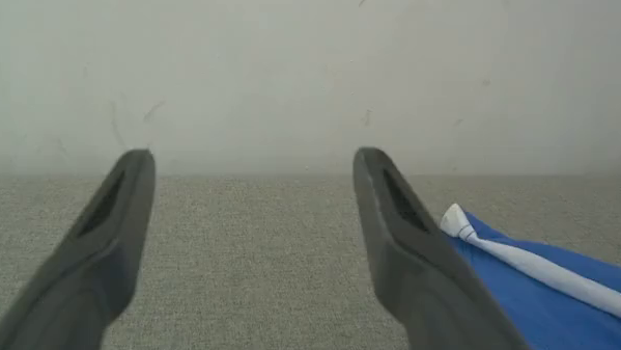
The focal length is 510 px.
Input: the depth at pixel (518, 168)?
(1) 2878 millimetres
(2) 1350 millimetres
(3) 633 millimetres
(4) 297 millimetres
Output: 3
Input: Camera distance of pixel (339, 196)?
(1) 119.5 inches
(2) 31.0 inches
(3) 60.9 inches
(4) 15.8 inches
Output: 4
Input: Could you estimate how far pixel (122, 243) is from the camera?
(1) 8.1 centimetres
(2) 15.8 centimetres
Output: 1
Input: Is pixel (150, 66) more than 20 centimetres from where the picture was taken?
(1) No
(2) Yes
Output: 2
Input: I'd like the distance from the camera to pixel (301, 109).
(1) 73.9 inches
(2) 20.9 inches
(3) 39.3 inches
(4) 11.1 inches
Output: 2
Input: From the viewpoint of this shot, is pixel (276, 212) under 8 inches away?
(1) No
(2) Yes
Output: 1
